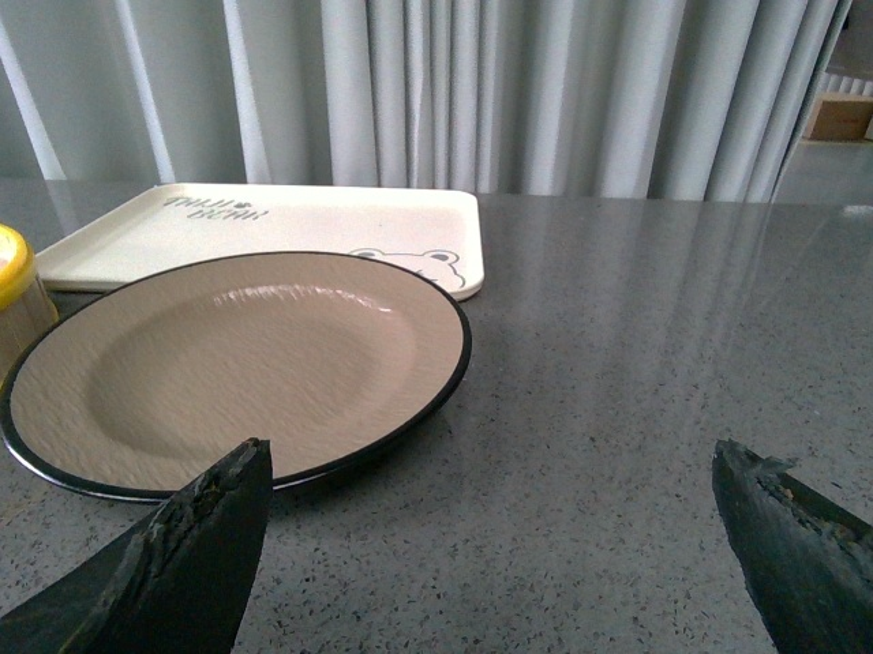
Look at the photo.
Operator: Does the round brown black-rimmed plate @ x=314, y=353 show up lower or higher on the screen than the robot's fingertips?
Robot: higher
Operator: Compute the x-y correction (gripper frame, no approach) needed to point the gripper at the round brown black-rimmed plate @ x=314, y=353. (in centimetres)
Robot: 8.2 left, 10.4 down
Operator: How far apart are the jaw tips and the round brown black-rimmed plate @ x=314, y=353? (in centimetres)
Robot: 24.0
